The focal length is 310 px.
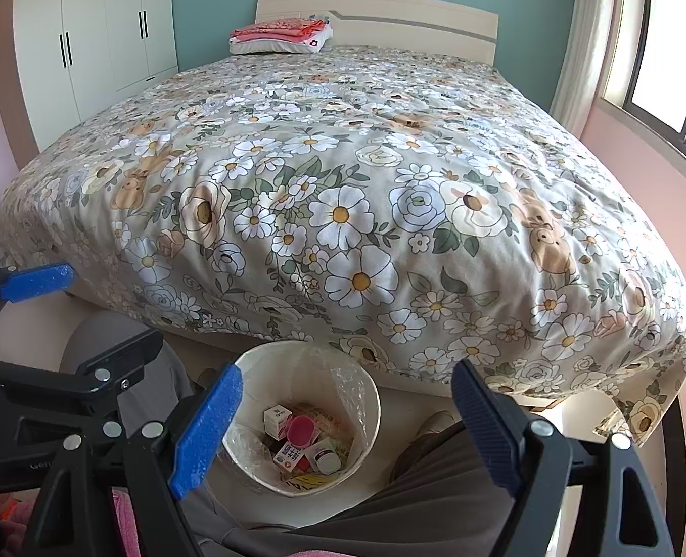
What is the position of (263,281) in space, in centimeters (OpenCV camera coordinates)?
(-9.7, 0.3, 37.0)

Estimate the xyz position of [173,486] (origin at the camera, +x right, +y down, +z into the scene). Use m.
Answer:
(-0.041, 0.049, 0.053)

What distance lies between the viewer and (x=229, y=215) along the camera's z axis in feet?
1.154

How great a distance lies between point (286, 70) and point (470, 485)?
1.350m

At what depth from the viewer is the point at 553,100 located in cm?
155.4

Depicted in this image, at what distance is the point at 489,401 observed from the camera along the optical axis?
3.25 inches

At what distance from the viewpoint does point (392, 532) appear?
0.185 metres

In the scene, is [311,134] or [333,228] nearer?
[333,228]

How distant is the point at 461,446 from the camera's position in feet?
0.915

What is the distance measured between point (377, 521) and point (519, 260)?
0.976 ft

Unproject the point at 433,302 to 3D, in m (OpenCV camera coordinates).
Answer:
(0.102, 0.026, 0.340)

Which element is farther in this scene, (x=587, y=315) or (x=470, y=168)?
(x=470, y=168)

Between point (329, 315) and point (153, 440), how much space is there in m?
0.324

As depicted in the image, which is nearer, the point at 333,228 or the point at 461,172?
the point at 333,228

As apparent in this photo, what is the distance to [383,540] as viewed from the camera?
0.590 ft

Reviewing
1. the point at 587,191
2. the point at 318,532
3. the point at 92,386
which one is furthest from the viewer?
the point at 587,191

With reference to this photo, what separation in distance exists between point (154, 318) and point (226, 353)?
294 millimetres

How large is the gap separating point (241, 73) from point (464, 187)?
122.7 centimetres

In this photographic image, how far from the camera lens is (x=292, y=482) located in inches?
15.34

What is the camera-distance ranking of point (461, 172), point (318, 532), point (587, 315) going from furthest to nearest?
point (461, 172) → point (587, 315) → point (318, 532)

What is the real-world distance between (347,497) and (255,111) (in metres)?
0.849

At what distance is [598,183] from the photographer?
451 mm

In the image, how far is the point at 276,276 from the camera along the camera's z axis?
0.361 metres
